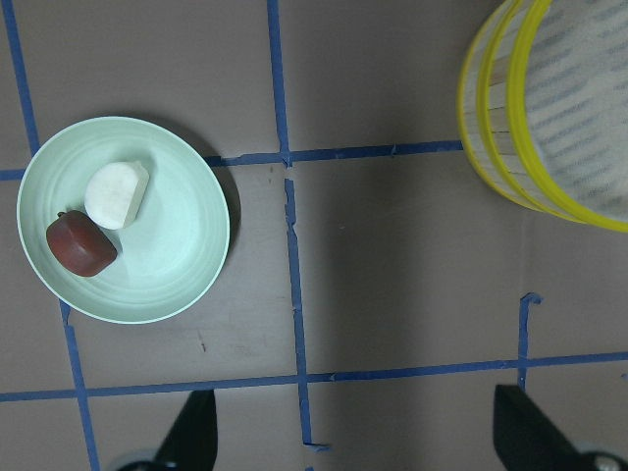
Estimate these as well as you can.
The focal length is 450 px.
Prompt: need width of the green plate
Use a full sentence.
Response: Width-wise, the green plate comes in at 19.9 centimeters.

